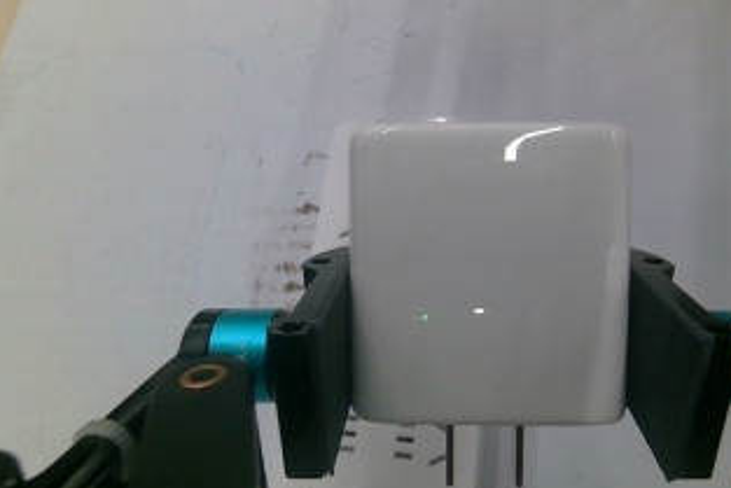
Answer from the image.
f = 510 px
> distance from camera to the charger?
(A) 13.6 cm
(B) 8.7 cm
(B)
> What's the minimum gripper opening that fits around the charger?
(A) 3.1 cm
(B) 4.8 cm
(B)
